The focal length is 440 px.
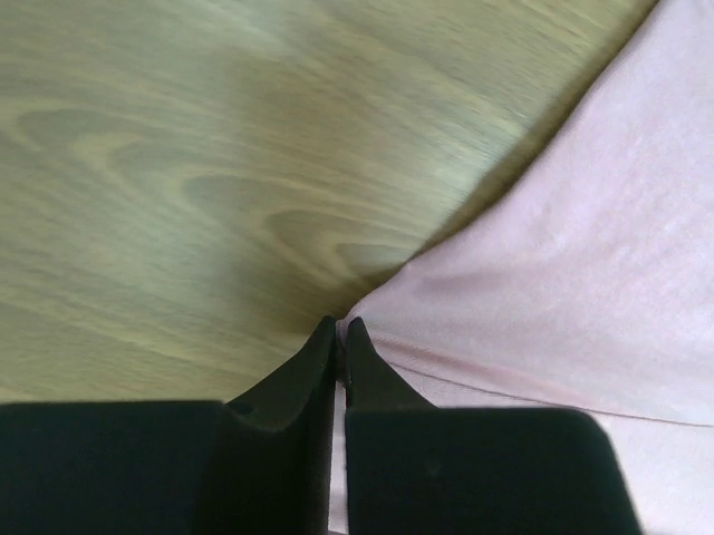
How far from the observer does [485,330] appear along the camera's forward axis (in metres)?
0.16

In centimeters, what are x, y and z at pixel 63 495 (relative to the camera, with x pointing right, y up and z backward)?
(-2.0, -1.5, -2.9)

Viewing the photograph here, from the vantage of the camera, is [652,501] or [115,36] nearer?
[115,36]

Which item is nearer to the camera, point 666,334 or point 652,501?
point 666,334

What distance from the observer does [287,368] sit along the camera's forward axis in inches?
3.83

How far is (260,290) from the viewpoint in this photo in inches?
5.69

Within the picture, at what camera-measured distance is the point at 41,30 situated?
0.362 feet

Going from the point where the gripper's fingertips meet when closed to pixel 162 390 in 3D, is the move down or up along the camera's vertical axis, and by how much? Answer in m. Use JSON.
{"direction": "down", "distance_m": 0.025}

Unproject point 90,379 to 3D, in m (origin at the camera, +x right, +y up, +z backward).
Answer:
(-0.092, -0.036, -0.148)

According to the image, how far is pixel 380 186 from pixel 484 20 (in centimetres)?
5.5

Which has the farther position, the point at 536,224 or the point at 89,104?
the point at 536,224

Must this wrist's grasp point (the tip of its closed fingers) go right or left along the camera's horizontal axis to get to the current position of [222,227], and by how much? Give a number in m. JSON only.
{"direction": "left", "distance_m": 0.037}

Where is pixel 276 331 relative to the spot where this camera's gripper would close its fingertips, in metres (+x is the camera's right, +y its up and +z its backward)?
(-0.023, -0.004, -0.002)

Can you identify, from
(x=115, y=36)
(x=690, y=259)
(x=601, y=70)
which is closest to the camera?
(x=115, y=36)

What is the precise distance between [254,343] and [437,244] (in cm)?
7.1

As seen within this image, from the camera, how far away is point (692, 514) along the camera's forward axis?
0.22 m

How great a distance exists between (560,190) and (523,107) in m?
0.03

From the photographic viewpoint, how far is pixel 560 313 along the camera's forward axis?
6.24 inches

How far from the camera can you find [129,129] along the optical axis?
0.12 metres

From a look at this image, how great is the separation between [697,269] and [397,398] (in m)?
0.14

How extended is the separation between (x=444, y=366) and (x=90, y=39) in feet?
0.48

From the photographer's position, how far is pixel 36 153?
0.12 m

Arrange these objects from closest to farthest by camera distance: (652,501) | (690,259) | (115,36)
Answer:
(115,36) → (690,259) → (652,501)

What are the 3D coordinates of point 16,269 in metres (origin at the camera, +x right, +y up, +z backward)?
(-0.105, 0.001, -0.131)

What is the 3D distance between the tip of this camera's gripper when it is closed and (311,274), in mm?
19

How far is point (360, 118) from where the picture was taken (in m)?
0.13
